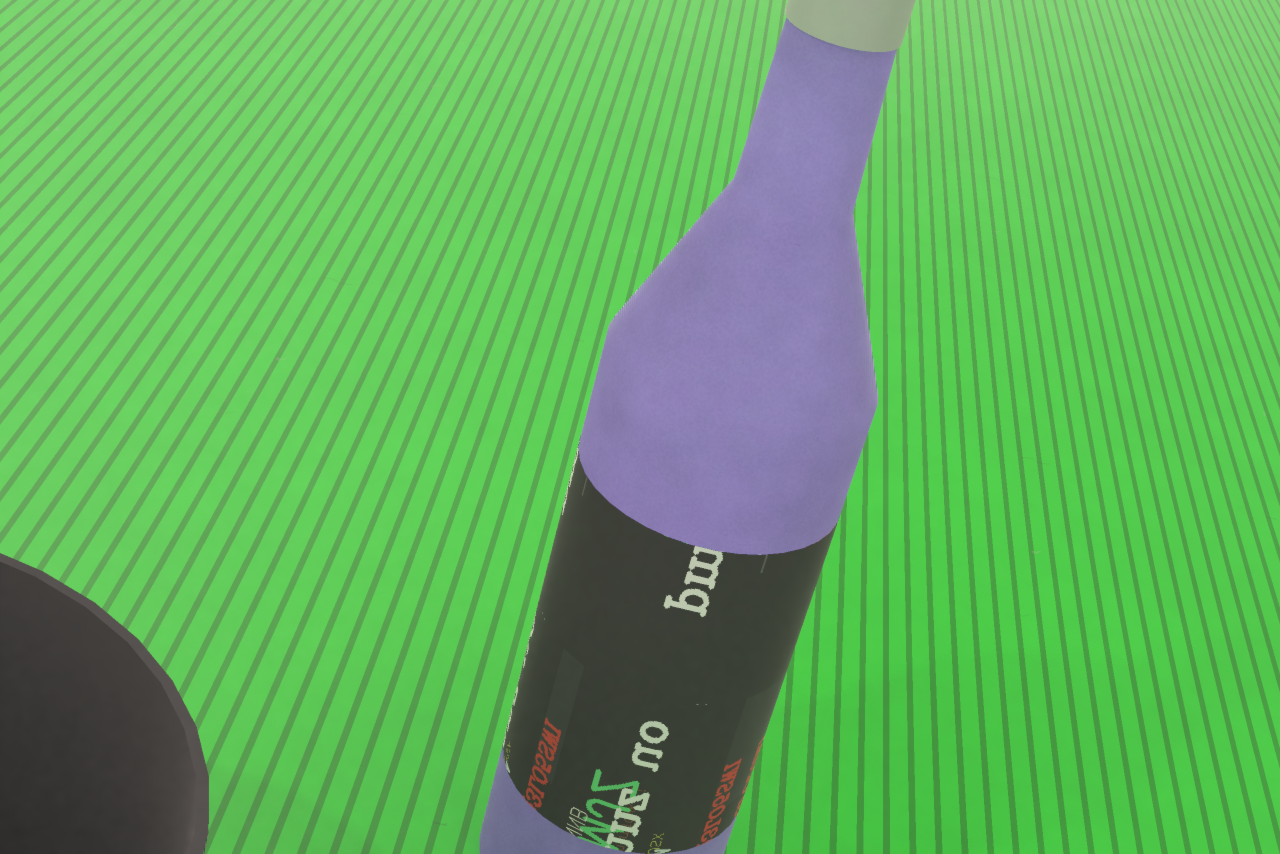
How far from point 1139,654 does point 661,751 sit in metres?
0.312

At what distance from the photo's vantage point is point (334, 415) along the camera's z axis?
81.3 centimetres

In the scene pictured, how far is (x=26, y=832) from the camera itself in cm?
54.2

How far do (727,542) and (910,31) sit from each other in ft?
3.138

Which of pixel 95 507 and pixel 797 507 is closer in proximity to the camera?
pixel 797 507

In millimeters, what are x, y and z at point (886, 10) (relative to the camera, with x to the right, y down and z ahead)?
(59, -99, 469)

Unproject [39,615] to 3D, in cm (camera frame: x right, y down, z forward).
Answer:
(-15.5, 4.9, 50.8)

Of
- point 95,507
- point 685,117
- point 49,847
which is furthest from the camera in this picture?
point 685,117

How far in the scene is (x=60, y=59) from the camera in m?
1.043

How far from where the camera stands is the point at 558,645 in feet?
1.835

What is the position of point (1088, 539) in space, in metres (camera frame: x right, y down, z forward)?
(0.197, 0.049, 0.868)

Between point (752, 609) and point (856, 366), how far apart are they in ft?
0.240

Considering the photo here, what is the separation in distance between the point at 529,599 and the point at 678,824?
17.8 cm

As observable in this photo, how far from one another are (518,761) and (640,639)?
73 millimetres

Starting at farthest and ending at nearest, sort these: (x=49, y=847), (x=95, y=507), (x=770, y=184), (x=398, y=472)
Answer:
(x=398, y=472) > (x=95, y=507) > (x=49, y=847) > (x=770, y=184)

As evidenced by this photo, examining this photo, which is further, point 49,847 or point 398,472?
point 398,472

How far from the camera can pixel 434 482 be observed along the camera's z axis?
2.587ft

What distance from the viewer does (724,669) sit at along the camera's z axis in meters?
0.545

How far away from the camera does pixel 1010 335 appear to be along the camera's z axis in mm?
1024

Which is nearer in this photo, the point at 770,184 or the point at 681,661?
the point at 770,184

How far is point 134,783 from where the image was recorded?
0.501 meters

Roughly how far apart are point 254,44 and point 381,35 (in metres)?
0.086

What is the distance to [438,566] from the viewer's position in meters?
0.742
